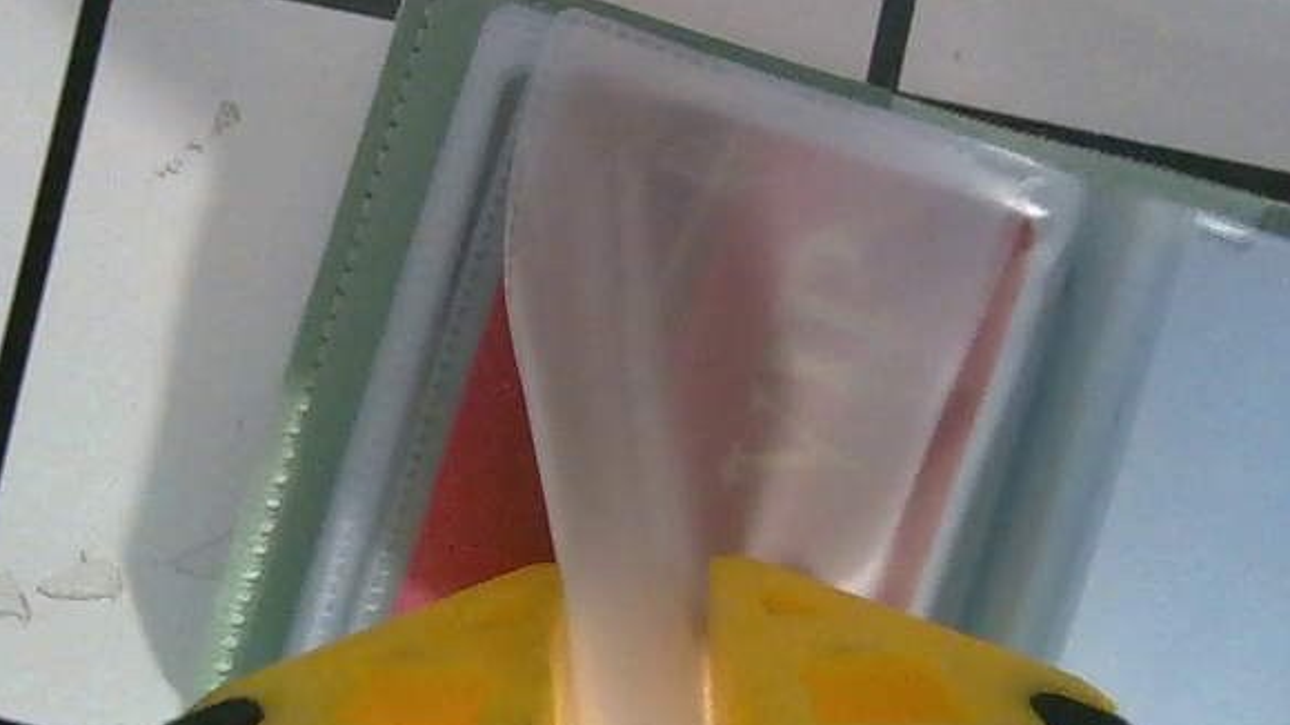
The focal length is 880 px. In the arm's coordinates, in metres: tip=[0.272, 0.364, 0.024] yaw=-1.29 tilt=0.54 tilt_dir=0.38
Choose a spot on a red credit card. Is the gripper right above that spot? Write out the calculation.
Red credit card: at (468, 490)
Where the gripper would land: (640, 603)
Gap right in the picture ≈ -0.021 m
Gap up in the picture ≈ 0.010 m
Picture right, in the arm's axes = (cos(yaw), sin(yaw)) = (cos(-1.29), sin(-1.29)) = (0.277, -0.961)
Picture up, in the arm's axes = (-sin(yaw), cos(yaw)) = (0.961, 0.277)
Move = gap right · picture right + gap up · picture up = -0.021 · (0.277, -0.961) + 0.010 · (0.961, 0.277) = (0.004, 0.023) m
New position = tip + move = (0.272, 0.364) + (0.004, 0.023) = (0.276, 0.387) m
Length of the move = √(0.004² + 0.023²) = 0.023 m
Lined up (within 0.02 m)? 0.023 ≥ 0.02, so no
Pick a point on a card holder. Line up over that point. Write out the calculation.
Card holder: at (343, 348)
Where the gripper would land: (640, 603)
Gap right in the picture ≈ -0.037 m
Gap up in the picture ≈ 0.028 m
Picture right, in the arm's axes = (cos(yaw), sin(yaw)) = (cos(-1.29), sin(-1.29)) = (0.277, -0.961)
Picture up, in the arm's axes = (-sin(yaw), cos(yaw)) = (0.961, 0.277)
Move = gap right · picture right + gap up · picture up = -0.037 · (0.277, -0.961) + 0.028 · (0.961, 0.277) = (0.017, 0.043) m
New position = tip + move = (0.272, 0.364) + (0.017, 0.043) = (0.289, 0.407) m
Length of the move = √(0.017² + 0.043²) = 0.046 m
Lined up before the move (within 0.02 m)? 0.046 ≥ 0.02, so no
